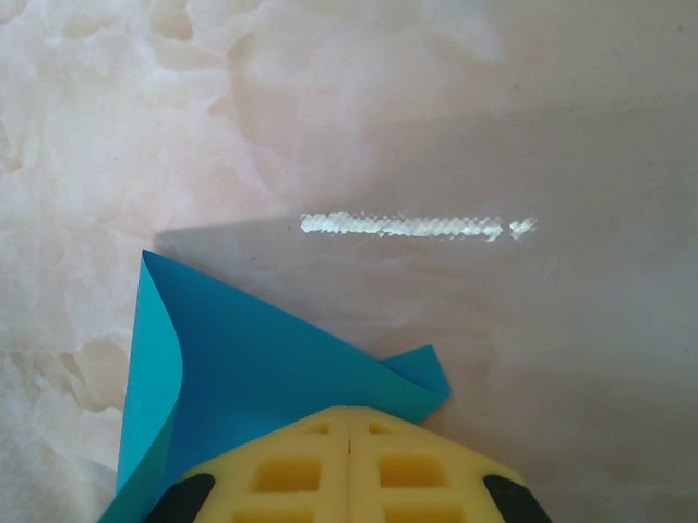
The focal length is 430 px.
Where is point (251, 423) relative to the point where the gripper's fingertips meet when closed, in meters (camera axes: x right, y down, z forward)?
(-0.025, 0.004, 0.014)

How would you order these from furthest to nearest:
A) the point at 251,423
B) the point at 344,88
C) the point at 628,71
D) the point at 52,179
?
the point at 52,179, the point at 251,423, the point at 344,88, the point at 628,71

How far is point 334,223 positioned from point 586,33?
5.3cm

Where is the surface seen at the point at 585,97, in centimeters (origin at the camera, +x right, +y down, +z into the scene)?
(3.6, -2.6, 6.5)

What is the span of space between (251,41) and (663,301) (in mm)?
91

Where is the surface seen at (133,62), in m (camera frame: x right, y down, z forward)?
(-0.055, -0.052, 0.108)

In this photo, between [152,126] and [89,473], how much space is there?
12.7 centimetres

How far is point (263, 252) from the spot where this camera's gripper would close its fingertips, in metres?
0.044

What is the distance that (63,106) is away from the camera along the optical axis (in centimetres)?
12.4

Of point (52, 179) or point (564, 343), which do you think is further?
point (52, 179)

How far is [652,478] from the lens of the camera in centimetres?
7.0

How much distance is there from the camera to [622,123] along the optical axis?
0.209 feet

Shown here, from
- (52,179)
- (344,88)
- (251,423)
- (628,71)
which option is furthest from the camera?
(52,179)

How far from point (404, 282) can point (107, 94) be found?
0.315 ft

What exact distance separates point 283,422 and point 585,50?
95 millimetres

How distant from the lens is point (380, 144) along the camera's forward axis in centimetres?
8.2

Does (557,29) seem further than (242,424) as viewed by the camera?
No

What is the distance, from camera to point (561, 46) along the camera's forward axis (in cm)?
6.6

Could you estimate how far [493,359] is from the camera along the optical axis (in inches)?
3.10

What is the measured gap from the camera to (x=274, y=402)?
10.2cm

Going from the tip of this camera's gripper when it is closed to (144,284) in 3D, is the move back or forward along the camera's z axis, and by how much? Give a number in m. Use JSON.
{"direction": "forward", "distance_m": 0.023}

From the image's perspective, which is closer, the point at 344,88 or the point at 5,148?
the point at 344,88

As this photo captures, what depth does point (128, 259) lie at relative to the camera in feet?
0.400

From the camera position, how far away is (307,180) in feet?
0.296

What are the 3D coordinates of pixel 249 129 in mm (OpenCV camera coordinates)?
(-22, -30, 95)

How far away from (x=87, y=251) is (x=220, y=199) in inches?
2.29

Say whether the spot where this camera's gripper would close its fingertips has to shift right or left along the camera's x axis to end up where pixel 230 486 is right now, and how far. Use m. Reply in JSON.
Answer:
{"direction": "left", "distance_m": 0.018}
